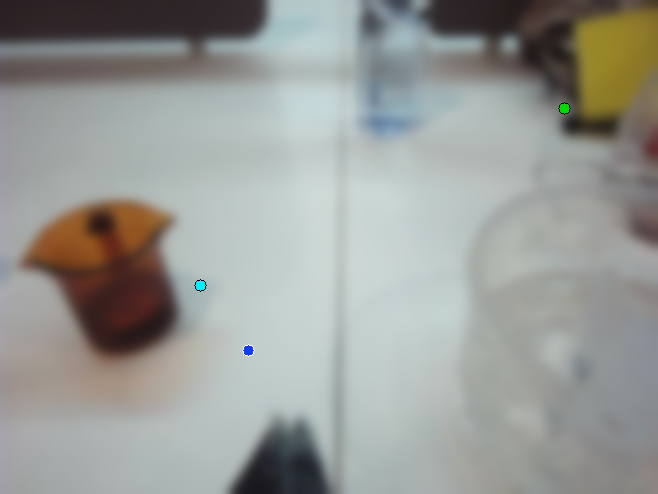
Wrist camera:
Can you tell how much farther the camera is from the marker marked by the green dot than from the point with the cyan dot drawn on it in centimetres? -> 16.6
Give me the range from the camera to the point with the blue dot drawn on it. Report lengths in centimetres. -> 25.1
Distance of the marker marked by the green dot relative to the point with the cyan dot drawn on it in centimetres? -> 38.2
